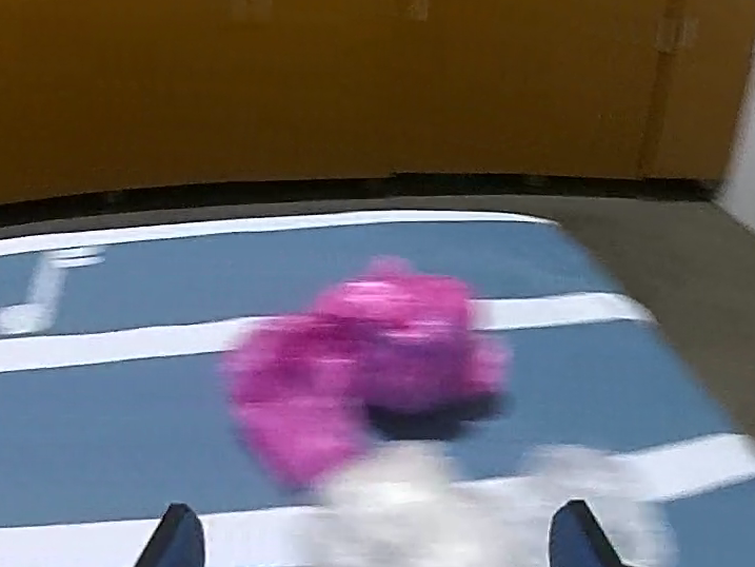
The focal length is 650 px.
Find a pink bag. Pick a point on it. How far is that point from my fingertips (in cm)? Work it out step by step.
Where the fingertips would meet: at (379, 525), depth ≈ 13.1 cm
Pink bag: at (385, 340), depth ≈ 25.8 cm
Forward = object depth - fingertip depth = 25.8 - 13.1 = 12.7 cm
Right of the fingertips ≈ 0.2 cm
Down from the fingertips ≈ -4.1 cm
Total distance = sqrt(forward^2 + right^2 + down^2) = sqrt(12.7^2 + 0.2^2 + (-4.1)^2) = 13.3 cm
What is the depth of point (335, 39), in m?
1.43
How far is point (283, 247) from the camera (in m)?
0.40
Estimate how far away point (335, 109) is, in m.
1.55
